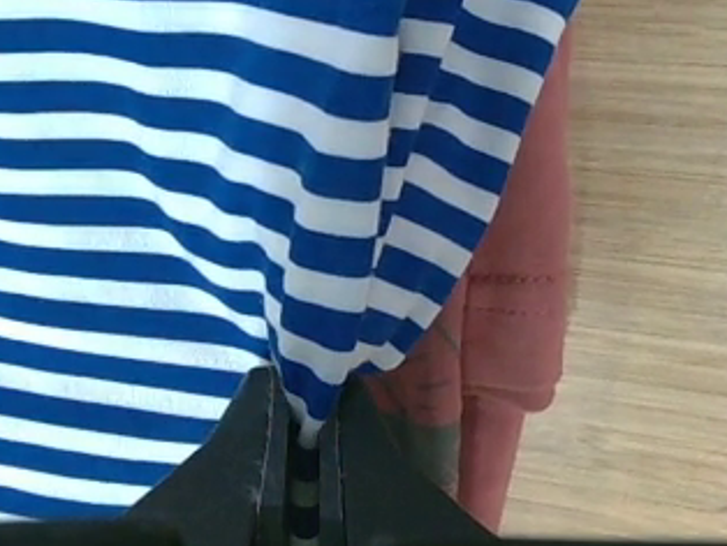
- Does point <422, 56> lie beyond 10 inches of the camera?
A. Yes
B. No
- B
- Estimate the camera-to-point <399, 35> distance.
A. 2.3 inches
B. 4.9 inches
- B
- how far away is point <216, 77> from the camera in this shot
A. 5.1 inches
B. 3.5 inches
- A
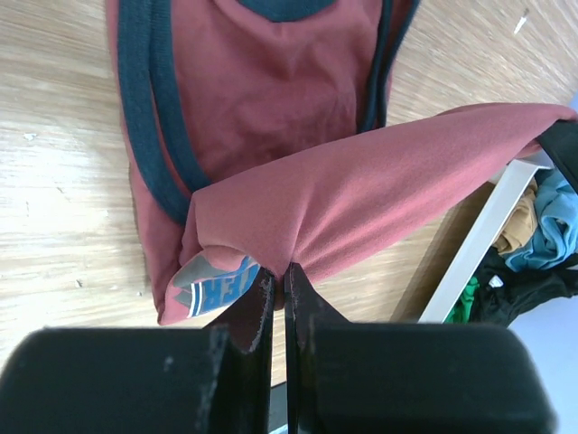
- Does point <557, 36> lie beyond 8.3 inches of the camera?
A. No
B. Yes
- B
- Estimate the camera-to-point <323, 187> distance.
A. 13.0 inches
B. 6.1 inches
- B
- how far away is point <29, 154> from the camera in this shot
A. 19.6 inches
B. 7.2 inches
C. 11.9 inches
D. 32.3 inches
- B
